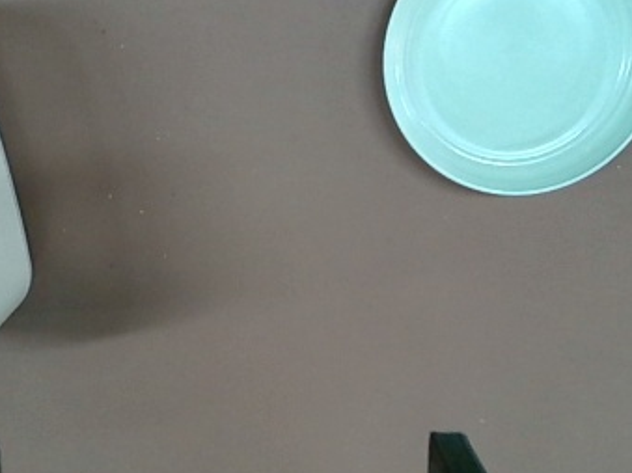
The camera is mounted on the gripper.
Please report the distance between the lens and pixel [219, 397]. In millimetres, please. Answer in a sentence.
Answer:
It's about 613 mm away.
From pixel [597, 401], how far is pixel [433, 399], in millimetres? Tell me briefly.
Answer:
Looks like 134 mm.
what depth is pixel [433, 399] at
In millimetres, please. Tell me briefly.
Answer:
618 mm.
How far off is pixel [233, 71] from pixel [140, 105], in millimetres? Tell me briefly.
Answer:
75 mm or so.
In the actual world, pixel [424, 313] is how far from pixel [219, 397], in millimetres? Answer in a sentence.
Answer:
I'd say 184 mm.
Depth check: which is nearer the camera, pixel [140, 105] or pixel [597, 401]? Tell me briefly.
Answer:
Looks like pixel [140, 105].
Which sits further from the lens, pixel [233, 71] or pixel [267, 447]? Answer in a sentence.
Answer:
Pixel [267, 447] lies farther out.
Depth estimate for pixel [424, 313], please. In millimetres, please. Tell me briefly.
Answer:
Maybe 594 mm.
